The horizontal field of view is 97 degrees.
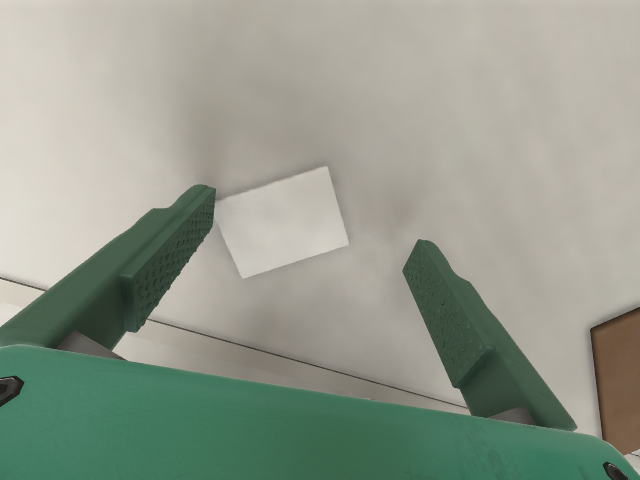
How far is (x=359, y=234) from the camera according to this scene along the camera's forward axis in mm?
174

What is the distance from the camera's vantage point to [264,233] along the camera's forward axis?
0.16m

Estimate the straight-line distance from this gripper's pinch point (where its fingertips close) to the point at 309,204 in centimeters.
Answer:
2.3

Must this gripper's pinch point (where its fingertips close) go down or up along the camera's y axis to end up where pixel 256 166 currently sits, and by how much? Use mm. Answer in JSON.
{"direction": "up", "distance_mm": 37}

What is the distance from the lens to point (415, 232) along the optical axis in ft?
0.58

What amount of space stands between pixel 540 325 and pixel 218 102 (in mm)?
268

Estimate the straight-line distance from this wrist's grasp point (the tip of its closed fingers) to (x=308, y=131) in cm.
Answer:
5.5

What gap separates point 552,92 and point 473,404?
17.1 cm

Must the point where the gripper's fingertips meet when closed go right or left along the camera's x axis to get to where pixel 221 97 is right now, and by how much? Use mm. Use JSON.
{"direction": "left", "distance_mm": 48}

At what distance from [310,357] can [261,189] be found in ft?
0.41

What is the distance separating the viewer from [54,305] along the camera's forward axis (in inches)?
2.36

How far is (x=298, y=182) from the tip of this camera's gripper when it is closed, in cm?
3.2

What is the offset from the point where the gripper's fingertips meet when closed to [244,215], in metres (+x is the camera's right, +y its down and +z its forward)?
(-0.041, -0.010, 0.013)

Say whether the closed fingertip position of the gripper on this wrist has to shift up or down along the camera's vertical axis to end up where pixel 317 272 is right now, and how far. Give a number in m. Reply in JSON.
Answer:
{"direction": "down", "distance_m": 0.024}

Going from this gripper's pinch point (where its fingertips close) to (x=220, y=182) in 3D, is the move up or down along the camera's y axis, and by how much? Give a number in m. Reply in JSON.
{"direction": "up", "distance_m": 0.028}

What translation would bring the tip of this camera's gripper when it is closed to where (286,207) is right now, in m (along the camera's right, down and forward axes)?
(-0.017, -0.015, 0.014)

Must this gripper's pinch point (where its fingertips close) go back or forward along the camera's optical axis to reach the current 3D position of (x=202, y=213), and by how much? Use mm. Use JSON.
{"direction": "back", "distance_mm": 27}

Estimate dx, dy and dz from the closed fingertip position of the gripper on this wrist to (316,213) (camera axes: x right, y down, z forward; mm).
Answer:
(0, -12, 17)

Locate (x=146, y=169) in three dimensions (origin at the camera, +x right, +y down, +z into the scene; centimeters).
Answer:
(-9.1, -3.7, 14.8)

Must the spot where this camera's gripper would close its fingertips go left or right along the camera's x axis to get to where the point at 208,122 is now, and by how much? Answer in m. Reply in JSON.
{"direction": "left", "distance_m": 0.055}
